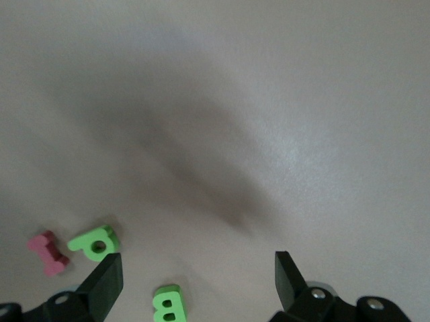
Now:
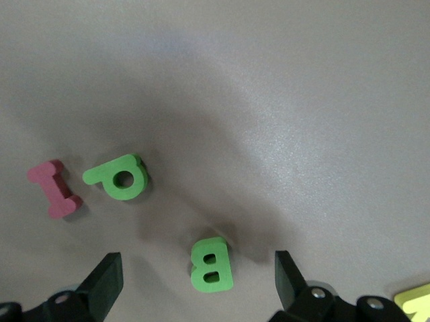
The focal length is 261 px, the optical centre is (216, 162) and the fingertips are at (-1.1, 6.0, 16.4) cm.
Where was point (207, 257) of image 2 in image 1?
[165, 302]
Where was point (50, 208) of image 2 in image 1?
[44, 268]
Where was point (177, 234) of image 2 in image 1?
[143, 283]
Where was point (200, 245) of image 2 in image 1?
[159, 293]
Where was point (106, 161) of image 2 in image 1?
[85, 231]
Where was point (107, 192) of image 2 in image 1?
[87, 256]
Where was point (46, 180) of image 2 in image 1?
[40, 249]
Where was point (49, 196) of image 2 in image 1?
[43, 260]
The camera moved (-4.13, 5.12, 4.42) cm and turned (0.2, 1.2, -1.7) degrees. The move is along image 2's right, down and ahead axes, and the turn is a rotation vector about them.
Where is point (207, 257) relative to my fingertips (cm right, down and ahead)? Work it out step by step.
Same point in image 1: (165, 302)
Lens distortion: small
With the camera's turn undone = (165, 302) rotated by (-0.2, -1.2, 1.7) degrees = (155, 302)
Parallax in x = 155 − 207 = -52 px
Pixels from centre = 155 − 216 = -61 px
Depth = (focal length × move right − pixels from centre × move ahead) ÷ parallax = (261 × (-4.13) − (-61) × 4.42) ÷ (-52) = (-1077.93 − (-269.62)) ÷ (-52) = -808.31 ÷ (-52) = 15.5 cm
Right of the camera = (x − centre x) × depth ÷ focal length = (207 − 216) × 15.5 ÷ 261 = -0.5 cm
Down from the camera = (y − centre y) × depth ÷ focal length = (257 − 162) × 15.5 ÷ 261 = 5.6 cm
Offset = (right, down, depth) − fingertips = (-0.5, 5.6, 15.5) − (-1.1, 6.0, 16.4) = (0.6, -0.4, -0.9) cm
Between the fingers? yes
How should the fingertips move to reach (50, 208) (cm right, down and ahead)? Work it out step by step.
Same point in image 1: (44, 268)
Lens distortion: small
With the camera's turn undone = (44, 268) rotated by (-0.2, -1.2, 1.7) degrees = (33, 265)
Parallax in y = 265 − 208 = 57 px
Pixels from centre = 265 − 162 = 103 px
Depth = (focal length × move down − pixels from centre × move ahead) ÷ parallax = (261 × 5.12 − 103 × 4.42) ÷ 57 = (1336.32 − 455.26) ÷ 57 = 881.06 ÷ 57 = 15.5 cm
Right of the camera ≈ -10.0 cm
Down from the camera ≈ 2.8 cm
Offset = (right, down, depth) − fingertips = (-10.0, 2.8, 15.5) − (-1.1, 6.0, 16.4) = (-8.9, -3.2, -0.9) cm
Between the fingers? no
